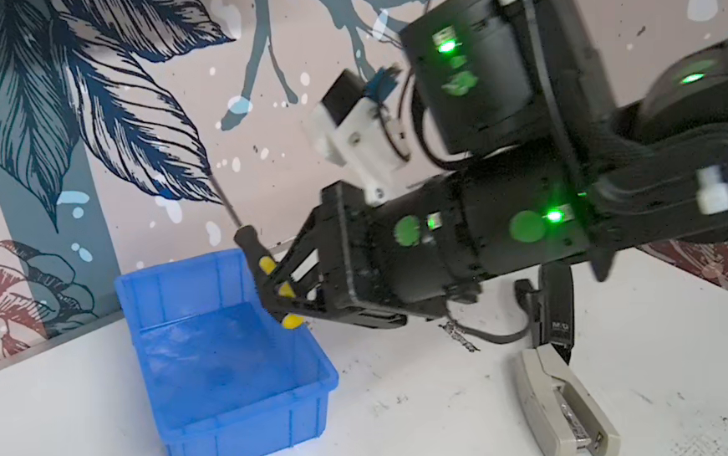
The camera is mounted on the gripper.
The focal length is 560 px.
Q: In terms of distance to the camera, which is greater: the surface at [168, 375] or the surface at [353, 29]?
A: the surface at [353, 29]
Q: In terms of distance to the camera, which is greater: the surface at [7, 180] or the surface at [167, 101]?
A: the surface at [167, 101]
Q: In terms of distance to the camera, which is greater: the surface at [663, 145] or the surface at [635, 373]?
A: the surface at [635, 373]
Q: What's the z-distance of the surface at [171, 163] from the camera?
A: approximately 575 millimetres
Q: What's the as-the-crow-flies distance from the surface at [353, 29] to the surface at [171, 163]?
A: approximately 259 millimetres
